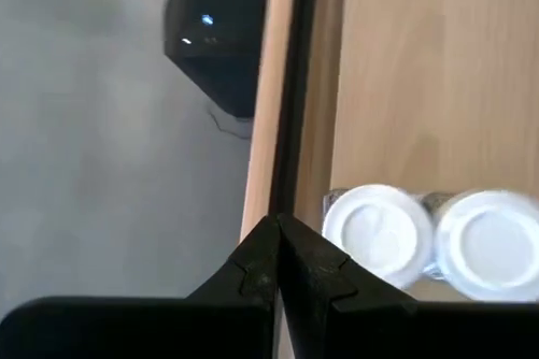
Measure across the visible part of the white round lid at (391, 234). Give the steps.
Real size: about 4.4 cm
Edge pixels: (340, 196), (428, 262)
Size in pixels = sqrt((428 - 340)^2 + (262 - 196)^2) = 110 px
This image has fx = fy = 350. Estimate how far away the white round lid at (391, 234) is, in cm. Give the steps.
Distance = focal length * real size / size in pixels = 350 * 4.4 / 110 = 14.0 cm
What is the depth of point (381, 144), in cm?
25.3
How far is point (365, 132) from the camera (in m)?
0.257
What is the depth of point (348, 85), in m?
0.264
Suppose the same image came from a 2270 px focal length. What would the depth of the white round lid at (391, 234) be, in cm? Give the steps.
Distance = focal length * real size / size in pixels = 2270 * 4.4 / 110 = 90.8 cm
